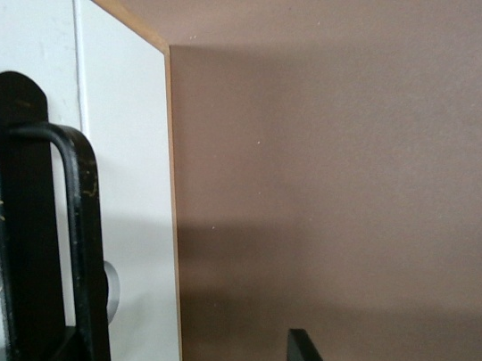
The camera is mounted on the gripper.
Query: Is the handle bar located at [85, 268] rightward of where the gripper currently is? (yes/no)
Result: no
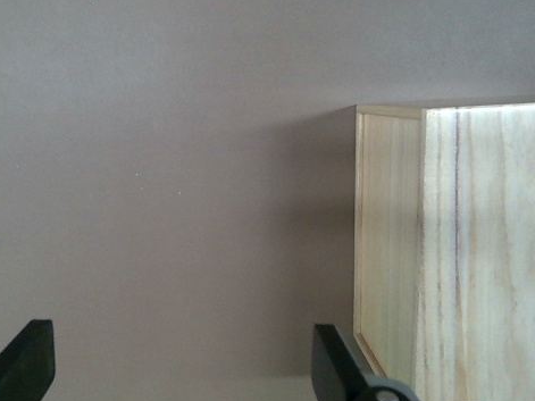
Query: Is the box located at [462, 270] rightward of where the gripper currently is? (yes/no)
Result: yes
